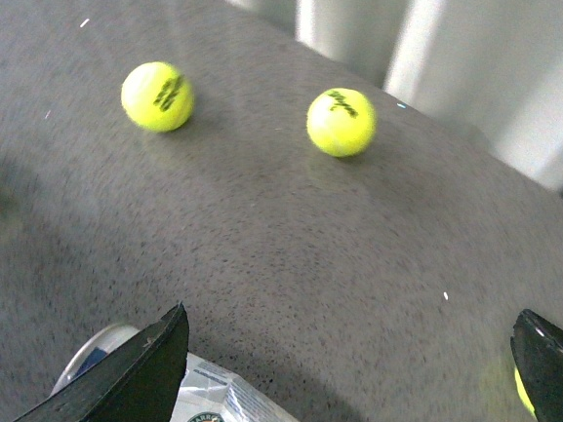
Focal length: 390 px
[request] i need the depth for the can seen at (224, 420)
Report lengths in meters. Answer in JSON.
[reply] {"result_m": 0.236}
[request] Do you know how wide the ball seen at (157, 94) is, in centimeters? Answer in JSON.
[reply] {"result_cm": 6.9}
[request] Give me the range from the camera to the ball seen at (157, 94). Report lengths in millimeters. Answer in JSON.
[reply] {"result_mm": 382}
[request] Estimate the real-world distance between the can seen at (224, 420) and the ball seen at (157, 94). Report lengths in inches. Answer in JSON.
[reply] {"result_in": 12.1}
